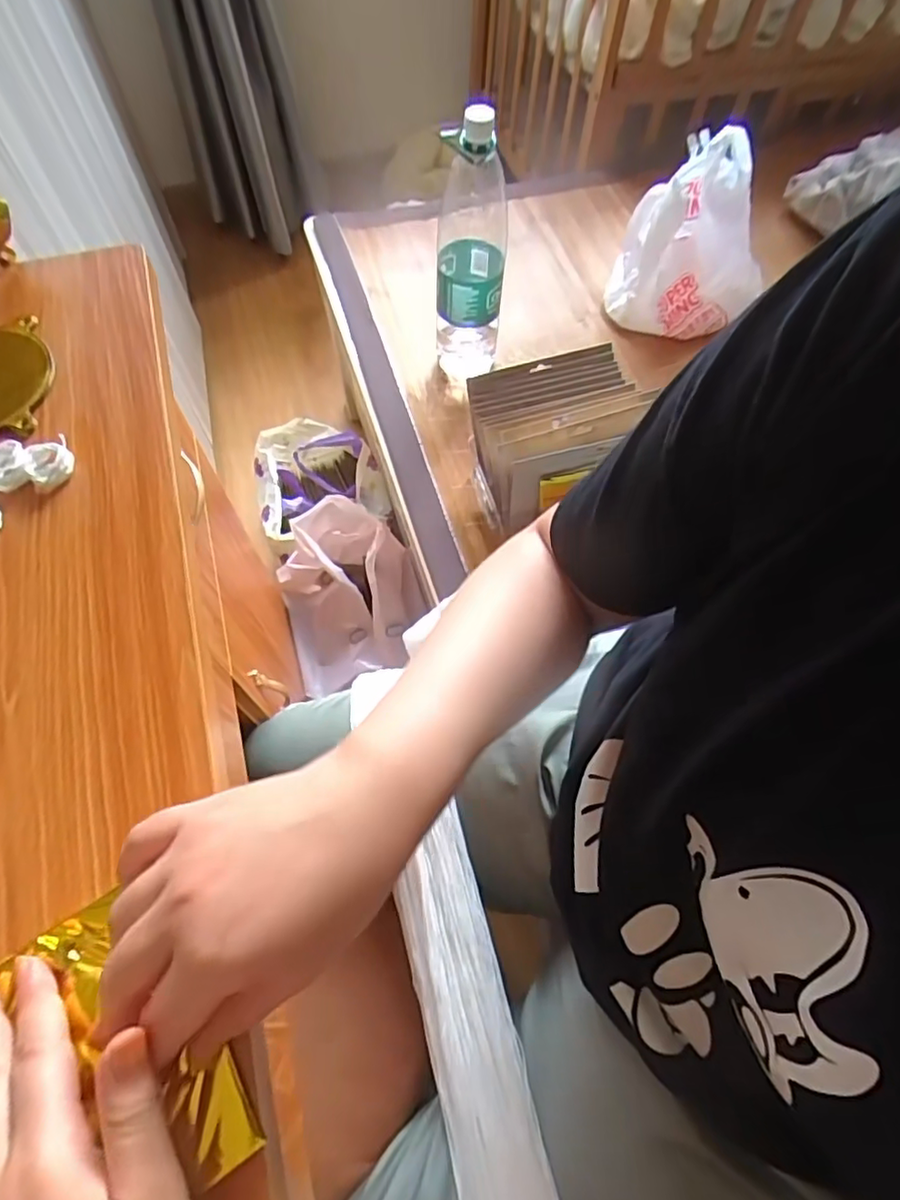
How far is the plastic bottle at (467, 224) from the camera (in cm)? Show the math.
Endpoints: (474, 99), (466, 382)
Actual size ≈ 36.2 cm
Size in pixels = √((474 − 466)² + (382 − 99)²) = 283 px
Focal length ≈ 610 px
Distance = focal length × actual size ÷ size in pixels = 610 × 36.2 ÷ 283 = 78.0 cm
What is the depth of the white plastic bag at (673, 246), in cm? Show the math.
Endpoints: (690, 134), (690, 340)
Actual size ≈ 29.5 cm
Size in pixels = 340 − 134 = 206 px
Distance = focal length × actual size ÷ size in pixels = 610 × 29.5 ÷ 206 = 87.4 cm
